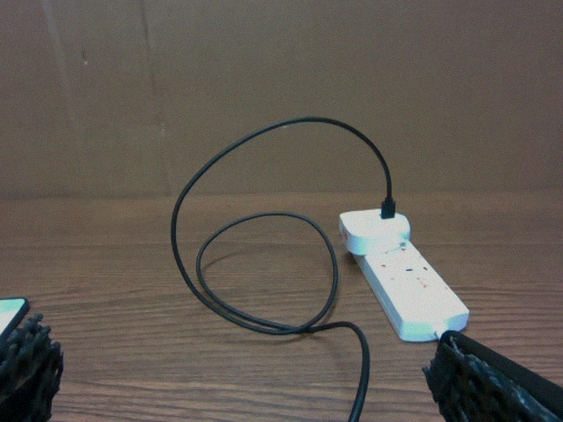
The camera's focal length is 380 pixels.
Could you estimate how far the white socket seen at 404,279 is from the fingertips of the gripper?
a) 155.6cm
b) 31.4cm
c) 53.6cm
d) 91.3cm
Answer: b
